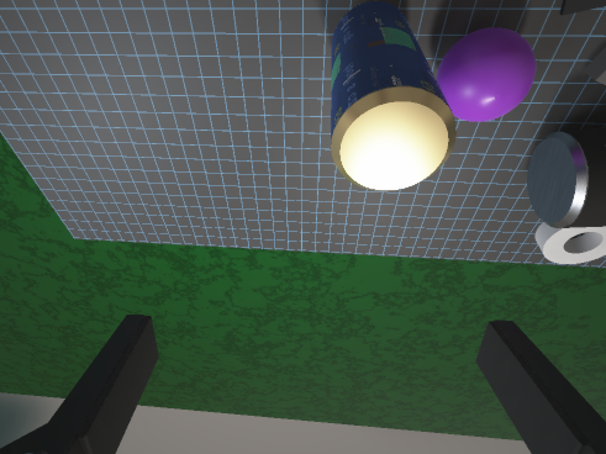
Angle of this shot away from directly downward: 47°
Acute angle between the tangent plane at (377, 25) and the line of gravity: 0°
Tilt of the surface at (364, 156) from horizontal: 0°
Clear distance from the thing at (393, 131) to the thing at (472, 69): 19 mm
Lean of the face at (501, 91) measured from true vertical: 83°
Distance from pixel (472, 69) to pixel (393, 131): 104 mm
